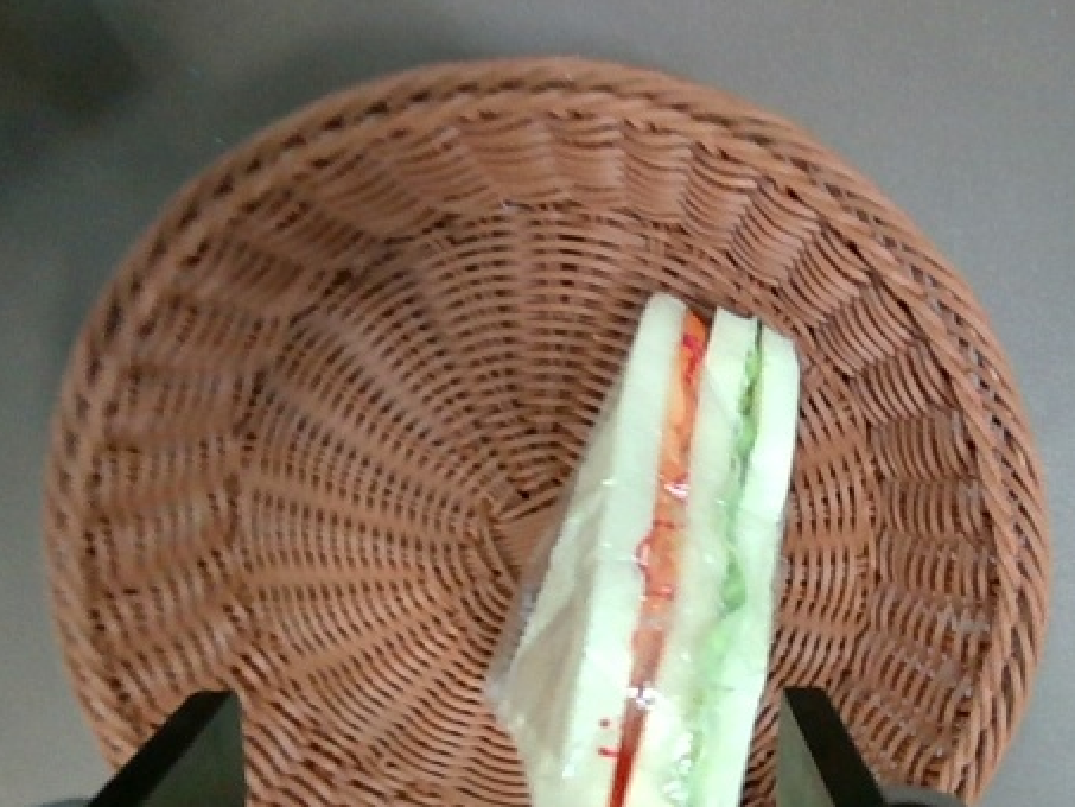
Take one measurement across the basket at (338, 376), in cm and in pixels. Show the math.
Actual span ≈ 28.6 cm
Edge pixels: (46, 510), (1042, 510)
Span in the image = 1042 - 46 = 996 px
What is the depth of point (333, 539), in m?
0.31
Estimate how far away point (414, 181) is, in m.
0.27
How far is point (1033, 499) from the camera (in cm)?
25.3
